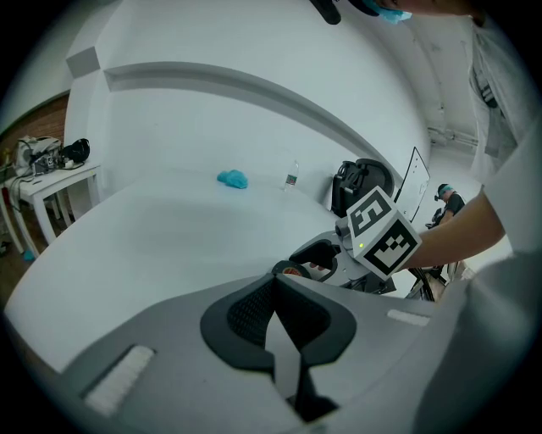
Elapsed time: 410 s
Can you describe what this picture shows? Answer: A fisheye view past a gripper's dark jaws shows a white table with a crumpled blue item on it, while a person's arm reaches in from the right beside a device bearing black-and-white markers.
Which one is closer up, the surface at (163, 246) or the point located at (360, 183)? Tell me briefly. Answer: Going with the surface at (163, 246).
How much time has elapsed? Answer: 410 seconds have elapsed.
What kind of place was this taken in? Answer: It was taken indoors, in a room with white walls.
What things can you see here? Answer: I can see a white table, a crumpled blue item, a small clear container, a black backpack-like object, a cube with black-and-white markers, a person's arm, another person in the background, and a side table with things on it.
